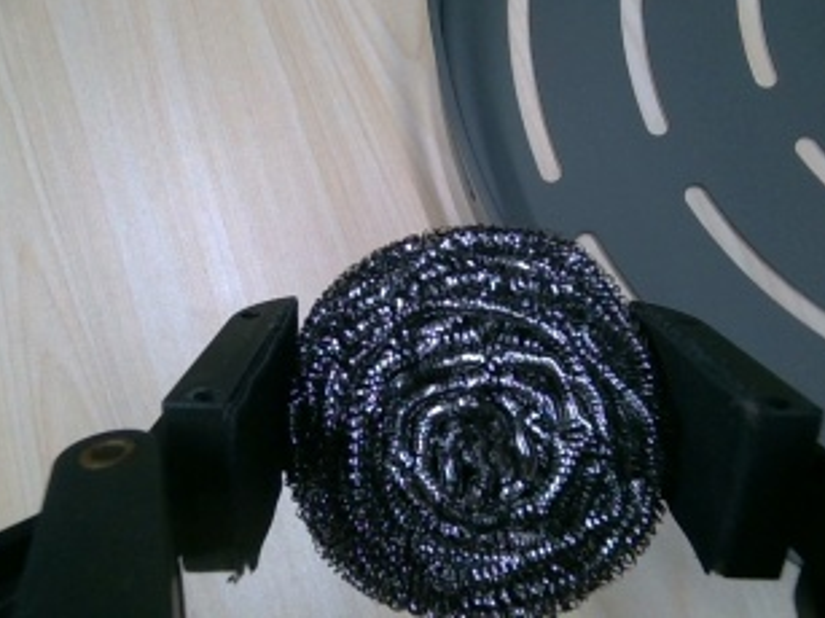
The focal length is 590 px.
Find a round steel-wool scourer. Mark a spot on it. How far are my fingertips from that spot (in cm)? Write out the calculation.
Where the fingertips would meet: pixel (448, 340), depth ≈ 11.2 cm
Round steel-wool scourer: pixel (476, 468), depth ≈ 7.0 cm
Forward = object depth − fingertip depth = 7.0 − 11.2 = -4.2 cm
Right of the fingertips ≈ 0.0 cm
Down from the fingertips ≈ 1.2 cm
Straight-line distance = √(forward² + right² + down²) = √((-4.2)² + 0.0² + 1.2²) = 4.4 cm
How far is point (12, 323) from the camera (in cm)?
21.8
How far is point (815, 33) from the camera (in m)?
0.198
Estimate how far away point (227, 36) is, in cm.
22.5
